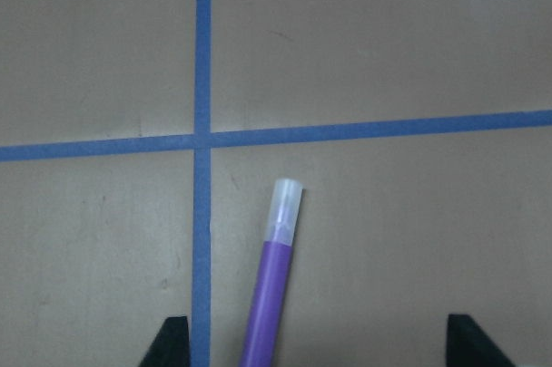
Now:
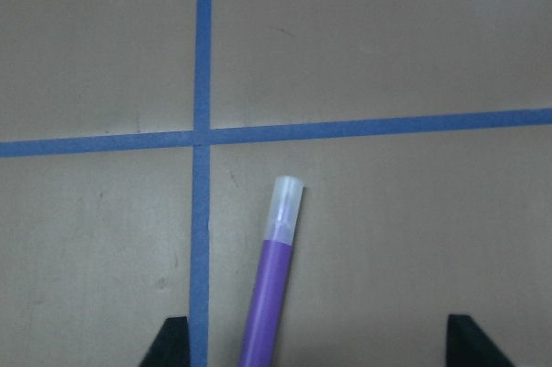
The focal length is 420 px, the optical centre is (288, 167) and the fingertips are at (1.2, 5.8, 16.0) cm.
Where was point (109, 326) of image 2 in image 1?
[113, 326]
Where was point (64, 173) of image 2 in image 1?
[67, 177]
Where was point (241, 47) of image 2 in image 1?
[239, 54]
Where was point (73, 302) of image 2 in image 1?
[78, 302]
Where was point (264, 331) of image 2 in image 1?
[265, 330]
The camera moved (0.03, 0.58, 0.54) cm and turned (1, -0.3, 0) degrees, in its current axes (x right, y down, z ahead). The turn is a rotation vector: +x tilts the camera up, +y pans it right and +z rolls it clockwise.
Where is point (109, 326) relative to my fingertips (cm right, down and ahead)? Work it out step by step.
In image 1: (113, 326)
Lens distortion: small
Corrected for the turn = (113, 326) rotated by (-1, 0.3, 0) degrees = (114, 334)
Disparity in y = 334 − 326 = 8 px, too small to triangulate
Depth ≈ 19.0 cm
Right of the camera = (x − centre x) × depth / focal length = (109 − 288) × 19.0 / 420 = -8.1 cm
Down from the camera = (y − centre y) × depth / focal length = (326 − 167) × 19.0 / 420 = 7.2 cm
From the fingertips = (right, down, depth) − fingertips = (-8.1, 7.2, 19.0) − (1.2, 5.8, 16.0) = (-9.3, 1.4, 3.0) cm
Between the fingers? no
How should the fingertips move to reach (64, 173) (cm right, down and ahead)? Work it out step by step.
In image 1: (67, 177)
Lens distortion: small
Corrected for the turn = (67, 177) rotated by (-1, 0.3, 0) degrees = (70, 184)
Disparity in y = 184 − 173 = 11 px
Pixels from centre = 184 − 167 = 17 px
Depth = (focal length × move down − pixels from centre × move ahead) / disparity = (420 × 0.58 − 17 × 0.54) / 11 = (243.6 − 9.18) / 11 = 234.42 / 11 = 21.3 cm
Right of the camera = (x − centre x) × depth / focal length = (64 − 288) × 21.3 / 420 = -11.4 cm
Down from the camera = (y − centre y) × depth / focal length = (173 − 167) × 21.3 / 420 = 0.3 cm
From the fingertips = (right, down, depth) − fingertips = (-11.4, 0.3, 21.3) − (1.2, 5.8, 16.0) = (-12.6, -5.5, 5.3) cm
Between the fingers? no
